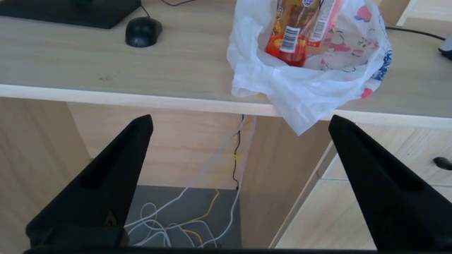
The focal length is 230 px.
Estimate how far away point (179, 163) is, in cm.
106.9
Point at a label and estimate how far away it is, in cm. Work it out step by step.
Pixel: (292, 32)
Opposite edges: (287, 52), (293, 28)
Span in pixels = √((293 − 287)² + (52 − 28)²) = 25 px
True span ≈ 3.2 cm
Depth = focal length × true span / span in pixels = 230 × 3.2 / 25 = 29.4 cm
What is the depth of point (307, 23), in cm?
31.1
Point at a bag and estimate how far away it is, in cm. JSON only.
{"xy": [340, 77], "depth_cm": 29.4}
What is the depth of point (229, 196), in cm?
118.9
